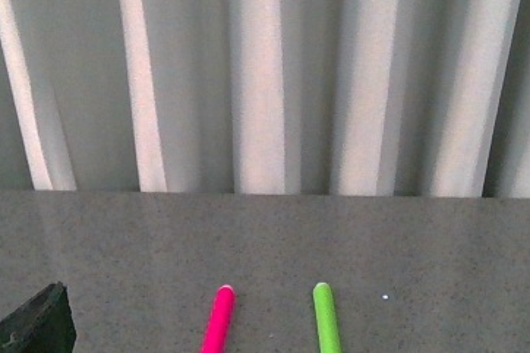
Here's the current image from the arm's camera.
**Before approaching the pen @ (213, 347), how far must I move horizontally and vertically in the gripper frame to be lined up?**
4.0 centimetres to the left, 26.4 centimetres down

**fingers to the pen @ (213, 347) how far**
35.8 centimetres

